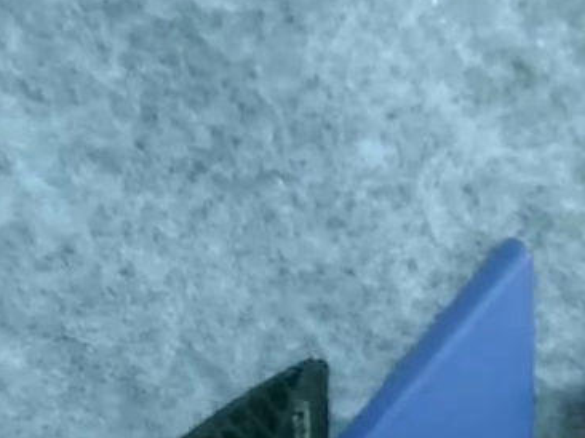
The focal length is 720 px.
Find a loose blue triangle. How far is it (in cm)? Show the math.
Pixel: (459, 432)
Opposite edges: (349, 426), (533, 426)
Size in the image = 533 - 349 = 184 px
Real size: about 3.0 cm
Depth = focal length * real size / size in the image = 720 * 3.0 / 184 = 11.7 cm
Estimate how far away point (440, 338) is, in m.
0.116
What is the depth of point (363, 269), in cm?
11.8
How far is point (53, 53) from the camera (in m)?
0.114
